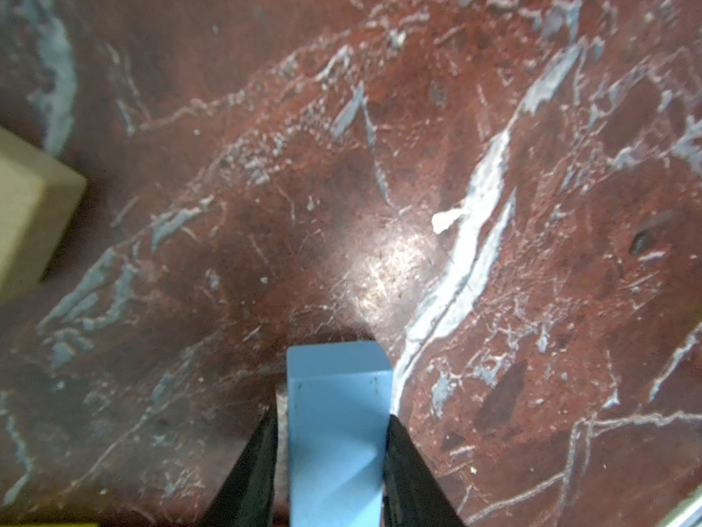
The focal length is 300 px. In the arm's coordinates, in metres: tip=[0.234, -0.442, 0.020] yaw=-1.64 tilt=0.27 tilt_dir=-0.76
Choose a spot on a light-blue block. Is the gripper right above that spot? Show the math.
Light-blue block: pixel (338, 375)
Spot straight below the gripper: (328, 428)
Gap right in the picture ≈ 0.001 m
Gap up in the picture ≈ 0.026 m
Picture right, in the arm's axes = (cos(yaw), sin(yaw)) = (cos(-1.64), sin(-1.64)) = (-0.069, -0.998)
Picture up, in the arm's axes = (-sin(yaw), cos(yaw)) = (0.998, -0.069)
Move = gap right × picture right + gap up × picture up = 0.001 × (-0.069, -0.998) + 0.026 × (0.998, -0.069) = (0.026, -0.003) m
New position = tip + move = (0.234, -0.442) + (0.026, -0.003) = (0.260, -0.445) m
Length of the move = √(0.026² + (-0.003)²) = 0.026 m
Lined up (within 0.02 m)? 0.026 ≥ 0.02, so no
